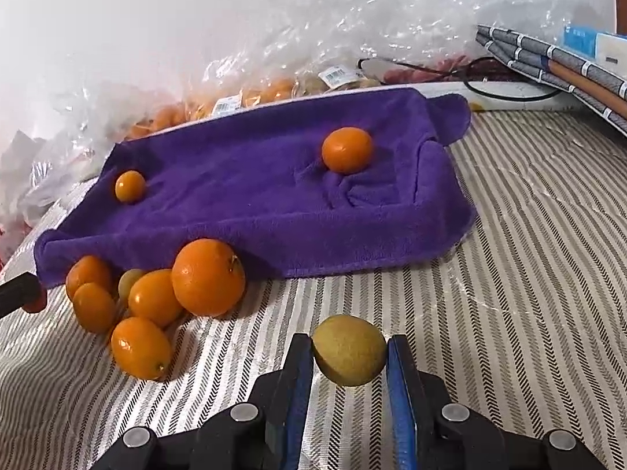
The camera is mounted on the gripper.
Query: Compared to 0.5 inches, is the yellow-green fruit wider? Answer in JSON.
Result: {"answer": true}
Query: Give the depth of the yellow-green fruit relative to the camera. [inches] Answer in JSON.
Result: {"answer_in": 4.3}
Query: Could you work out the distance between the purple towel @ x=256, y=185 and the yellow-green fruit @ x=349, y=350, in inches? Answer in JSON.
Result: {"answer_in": 8.2}
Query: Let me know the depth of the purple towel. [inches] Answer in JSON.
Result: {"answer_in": 11.1}
